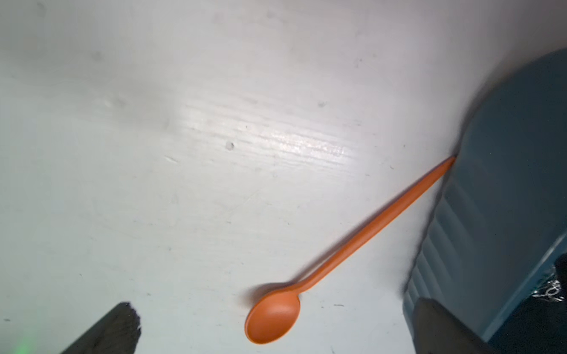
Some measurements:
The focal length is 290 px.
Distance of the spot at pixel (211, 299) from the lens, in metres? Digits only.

0.210

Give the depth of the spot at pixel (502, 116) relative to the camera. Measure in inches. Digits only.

4.8

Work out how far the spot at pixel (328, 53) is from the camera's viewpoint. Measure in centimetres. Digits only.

11.0

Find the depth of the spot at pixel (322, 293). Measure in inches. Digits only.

9.0

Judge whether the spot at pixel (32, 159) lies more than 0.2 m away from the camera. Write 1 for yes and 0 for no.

0

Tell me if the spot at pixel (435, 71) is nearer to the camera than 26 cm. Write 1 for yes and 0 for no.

1

